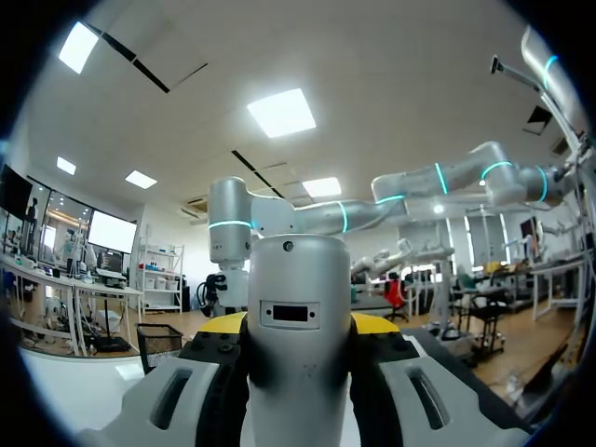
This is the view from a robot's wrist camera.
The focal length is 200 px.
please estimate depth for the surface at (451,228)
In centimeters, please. 433.5 centimeters
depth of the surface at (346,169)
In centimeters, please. 292.4 centimeters
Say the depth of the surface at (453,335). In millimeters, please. 1320 millimeters
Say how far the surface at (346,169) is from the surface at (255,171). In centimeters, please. 143.6 centimeters
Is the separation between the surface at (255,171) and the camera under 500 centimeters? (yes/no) Yes
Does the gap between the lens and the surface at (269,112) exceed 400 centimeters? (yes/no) No
